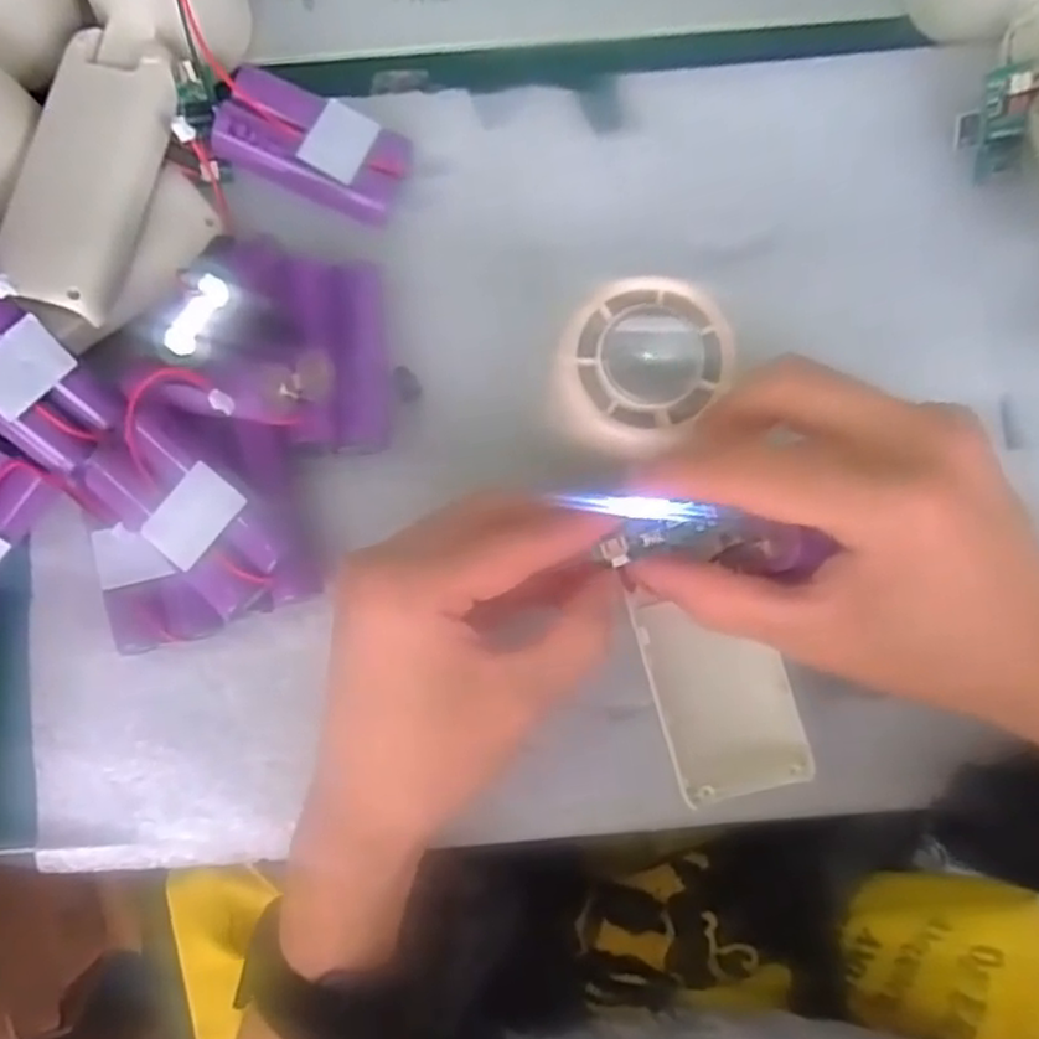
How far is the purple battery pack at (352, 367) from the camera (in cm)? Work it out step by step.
Edges: (338, 263), (343, 450)
Real size ≈ 6.6 cm
Apparent size = √((343 − 338)² + (450 − 263)²) = 187 px
Focal length ≈ 880 px
Distance from the camera = focal length × real size ÷ apparent size = 880 × 6.6 ÷ 187 = 31.1 cm
